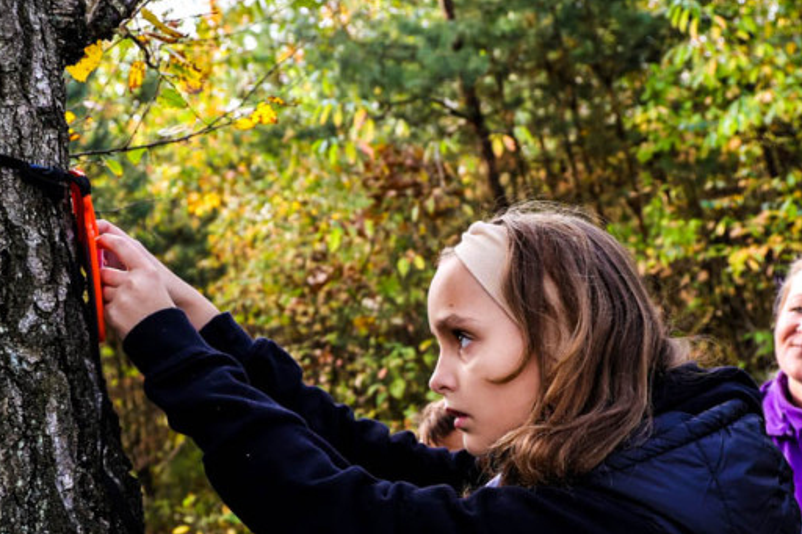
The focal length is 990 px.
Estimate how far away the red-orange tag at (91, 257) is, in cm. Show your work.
Opposite edges: (75, 172), (105, 340)
Real span: about 26.6 cm
Span in the image = sqrt((105 - 75)^2 + (340 - 172)^2) = 171 px
Distance from the camera = focal length * real span / span in the image = 990 * 26.6 / 171 = 154.0 cm
